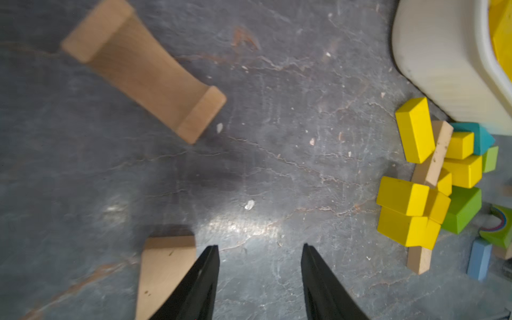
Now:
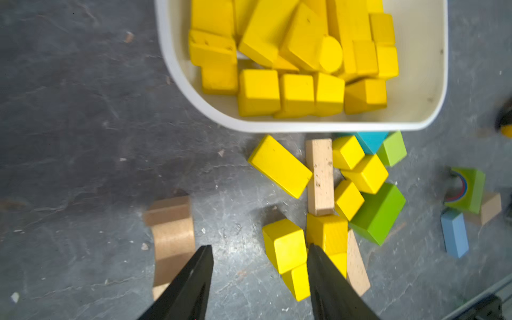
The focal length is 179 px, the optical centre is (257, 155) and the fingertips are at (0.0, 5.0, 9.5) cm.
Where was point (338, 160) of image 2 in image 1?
[453, 147]
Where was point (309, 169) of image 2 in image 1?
[434, 143]
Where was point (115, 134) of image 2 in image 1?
[332, 29]
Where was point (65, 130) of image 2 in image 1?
[305, 2]
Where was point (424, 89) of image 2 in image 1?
out of view
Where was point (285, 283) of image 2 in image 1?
[379, 233]
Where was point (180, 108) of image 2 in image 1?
[375, 37]
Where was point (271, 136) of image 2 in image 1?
[426, 100]
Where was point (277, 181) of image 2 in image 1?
[417, 141]
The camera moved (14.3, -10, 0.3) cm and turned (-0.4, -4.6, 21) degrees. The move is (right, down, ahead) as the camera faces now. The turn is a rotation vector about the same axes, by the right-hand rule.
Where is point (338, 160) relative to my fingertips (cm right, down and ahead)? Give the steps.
Match in image 1: (453, 147)
Lens distortion: small
Without the rotation = (453, 147) rotated by (0.4, 4.6, -21) degrees = (469, 66)
Parallax in x = 469 − 338 = 131 px
Pixels from centre = 469 − 257 = 212 px
Depth = (focal length × move right − pixels from centre × move ahead) / parallax = (179 × 14.3 − 212 × 0.3) / 131 = (2559.7 − 63.6) / 131 = 2496.1 / 131 = 19.1 cm
Right of the camera = (x − centre x) × depth / focal length = (338 − 257) × 19.1 / 179 = 8.6 cm
Down from the camera = (y − centre y) × depth / focal length = (160 − 155) × 19.1 / 179 = 0.5 cm
From the fingertips = (right, down, depth) − fingertips = (8.6, 0.5, 19.1) − (0.0, 5.0, 9.5) = (8.6, -4.5, 9.6) cm
Between the fingers? no
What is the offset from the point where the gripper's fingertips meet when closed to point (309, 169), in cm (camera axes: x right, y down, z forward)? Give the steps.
Match in image 1: (434, 143)
Lens distortion: small
Without the rotation = (434, 143) rotated by (0.4, 4.6, -21) degrees = (447, 70)
Parallax in x = 447 − 309 = 138 px
Pixels from centre = 447 − 257 = 190 px
Depth = (focal length × move right − pixels from centre × move ahead) / parallax = (179 × 14.3 − 190 × 0.3) / 138 = (2559.7 − 57) / 138 = 2502.7 / 138 = 18.1 cm
Right of the camera = (x − centre x) × depth / focal length = (309 − 257) × 18.1 / 179 = 5.3 cm
Down from the camera = (y − centre y) × depth / focal length = (169 − 155) × 18.1 / 179 = 1.4 cm
From the fingertips = (right, down, depth) − fingertips = (5.3, 1.4, 18.1) − (0.0, 5.0, 9.5) = (5.3, -3.6, 8.6) cm
Between the fingers? no
